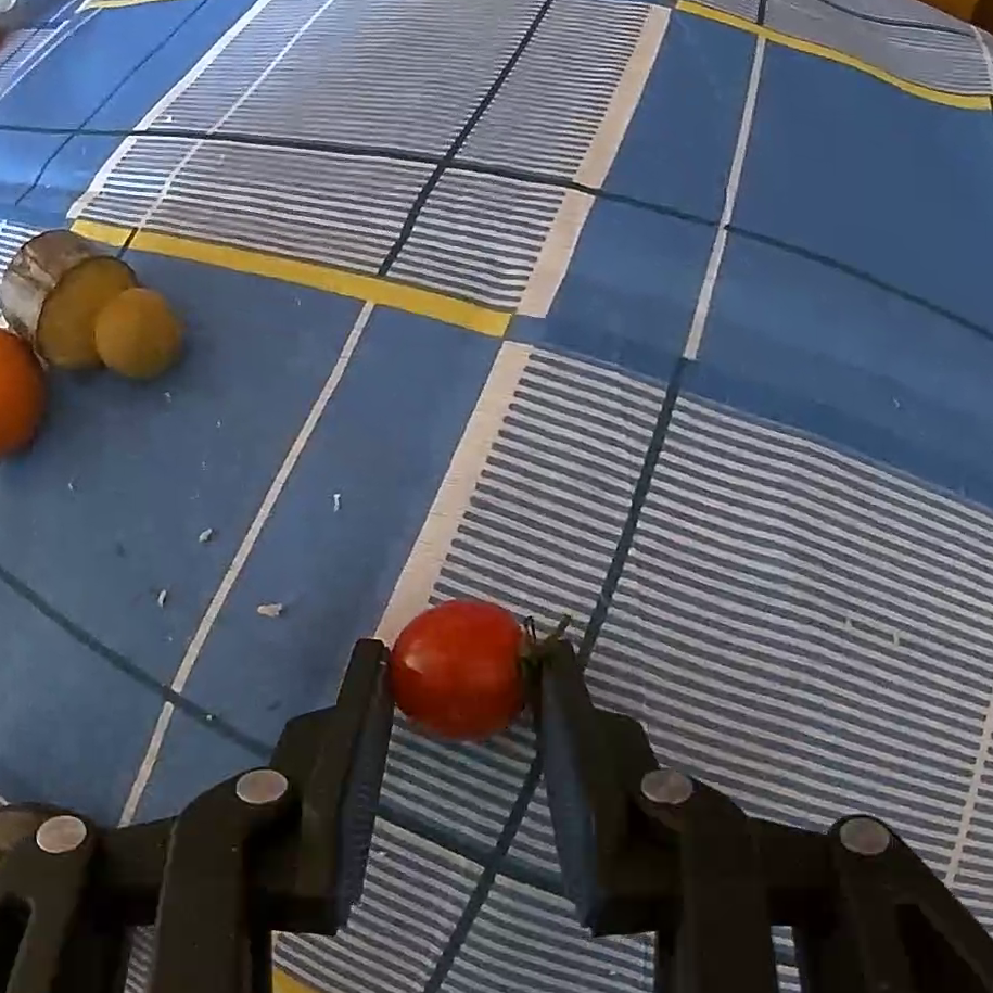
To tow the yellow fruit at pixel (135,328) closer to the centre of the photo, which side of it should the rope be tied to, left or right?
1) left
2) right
2)
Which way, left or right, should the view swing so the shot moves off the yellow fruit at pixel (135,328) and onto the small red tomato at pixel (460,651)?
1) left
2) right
2)
